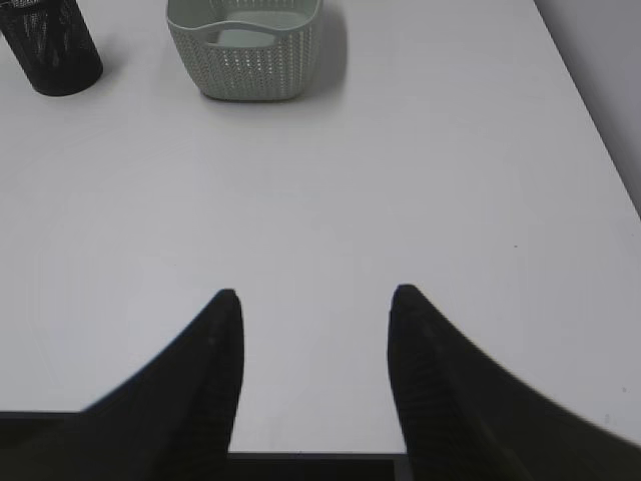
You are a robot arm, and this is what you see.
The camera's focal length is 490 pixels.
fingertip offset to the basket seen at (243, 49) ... Left by 61 millimeters, then up by 30 millimeters, then forward by 382 millimeters
